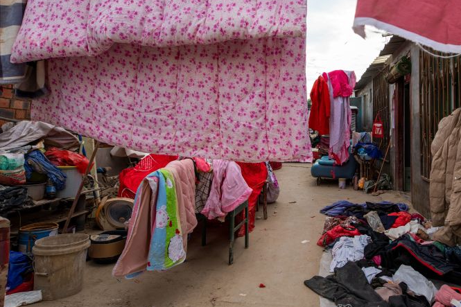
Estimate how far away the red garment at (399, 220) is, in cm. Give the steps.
Edges: (388, 216), (409, 213)
Real size ≈ 34.4 cm
Apparent size = √((409 - 388)² + (216 - 213)²) = 21 px
Focal length ≈ 310 px
Depth = focal length × real size / apparent size = 310 × 34.4 / 21 = 507.8 cm
